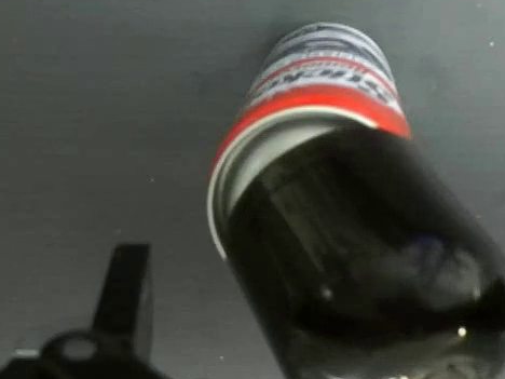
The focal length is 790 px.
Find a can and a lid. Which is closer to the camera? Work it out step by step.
Can: pixel (321, 81), depth ≈ 20.4 cm
Lid: pixel (378, 259), depth ≈ 14.4 cm
Depths: 14.4 < 20.4
Closer: lid
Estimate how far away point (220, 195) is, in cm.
18.7
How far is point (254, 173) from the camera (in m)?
0.18
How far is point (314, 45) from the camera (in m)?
0.26
